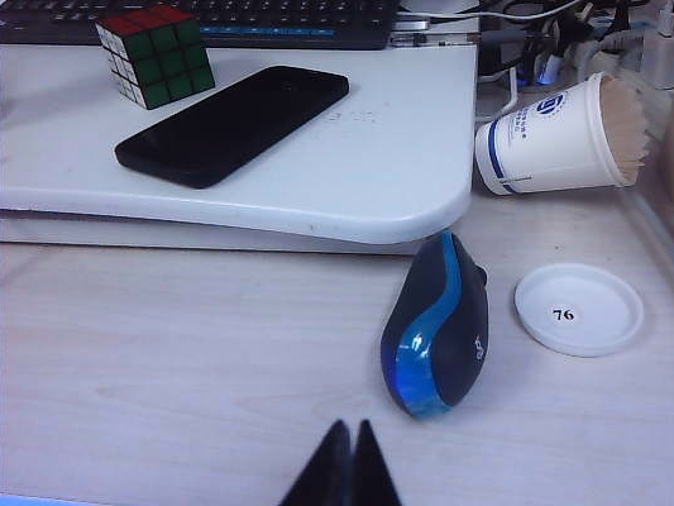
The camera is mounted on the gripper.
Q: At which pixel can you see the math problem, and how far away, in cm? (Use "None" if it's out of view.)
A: None
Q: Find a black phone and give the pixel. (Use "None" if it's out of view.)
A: column 233, row 123
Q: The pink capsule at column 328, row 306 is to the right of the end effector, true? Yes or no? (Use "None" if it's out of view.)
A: None
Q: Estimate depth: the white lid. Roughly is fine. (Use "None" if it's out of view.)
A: 33 centimeters.
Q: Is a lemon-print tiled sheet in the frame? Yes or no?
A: no
